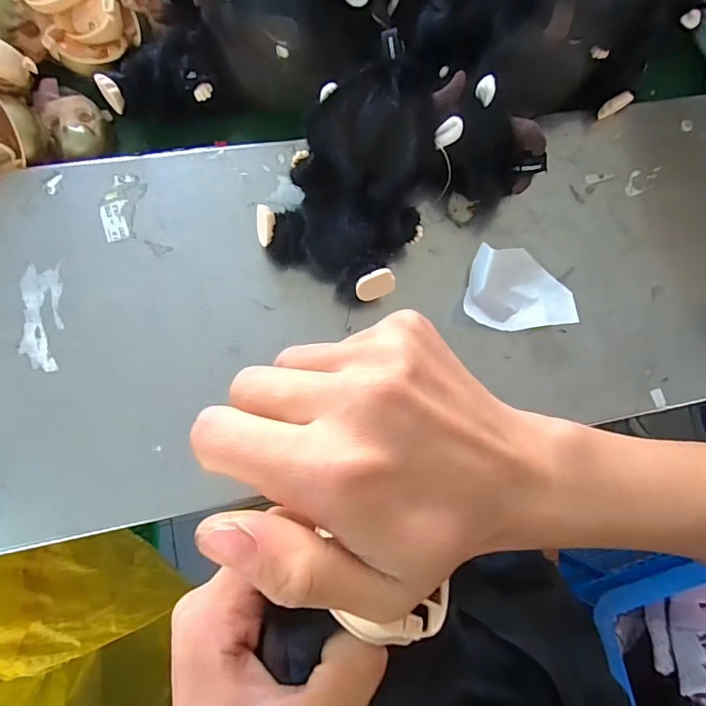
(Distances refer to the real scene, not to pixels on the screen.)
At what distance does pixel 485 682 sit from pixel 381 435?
0.313 m

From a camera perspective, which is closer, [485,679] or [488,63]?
[488,63]

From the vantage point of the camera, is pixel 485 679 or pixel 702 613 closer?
pixel 485 679

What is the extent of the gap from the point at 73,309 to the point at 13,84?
15.5cm

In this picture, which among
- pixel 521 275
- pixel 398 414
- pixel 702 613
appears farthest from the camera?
pixel 702 613

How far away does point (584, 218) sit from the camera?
1.173 feet

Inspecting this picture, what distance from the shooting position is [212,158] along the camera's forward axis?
1.065 feet

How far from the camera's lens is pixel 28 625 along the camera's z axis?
1.272ft

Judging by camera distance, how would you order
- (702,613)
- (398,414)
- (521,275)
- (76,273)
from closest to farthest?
(398,414) < (76,273) < (521,275) < (702,613)

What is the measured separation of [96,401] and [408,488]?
0.241 meters

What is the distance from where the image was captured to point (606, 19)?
12.38 inches

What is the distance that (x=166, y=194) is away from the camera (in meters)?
0.319

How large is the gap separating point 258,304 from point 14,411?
164 mm

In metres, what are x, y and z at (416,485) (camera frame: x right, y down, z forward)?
(0.019, 0.039, 0.139)

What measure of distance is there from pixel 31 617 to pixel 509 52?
1.840 ft

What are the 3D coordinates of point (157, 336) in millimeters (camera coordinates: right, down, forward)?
(-127, -10, 304)

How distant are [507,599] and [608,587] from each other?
0.218m

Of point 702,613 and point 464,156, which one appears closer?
point 464,156

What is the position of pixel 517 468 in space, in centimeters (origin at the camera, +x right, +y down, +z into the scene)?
(5.9, 4.2, 16.9)

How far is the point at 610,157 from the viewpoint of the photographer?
1.206ft

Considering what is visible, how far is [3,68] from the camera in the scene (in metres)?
0.296

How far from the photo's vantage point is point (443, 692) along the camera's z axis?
1.094ft

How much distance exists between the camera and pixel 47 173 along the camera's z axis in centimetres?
31.2
